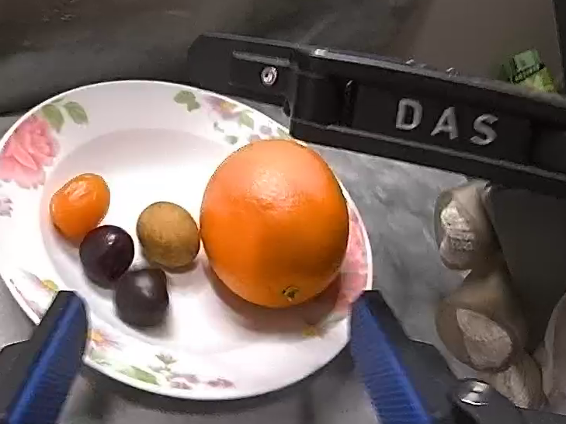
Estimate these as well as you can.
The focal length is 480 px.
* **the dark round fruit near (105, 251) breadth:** 2 cm
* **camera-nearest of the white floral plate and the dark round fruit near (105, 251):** the dark round fruit
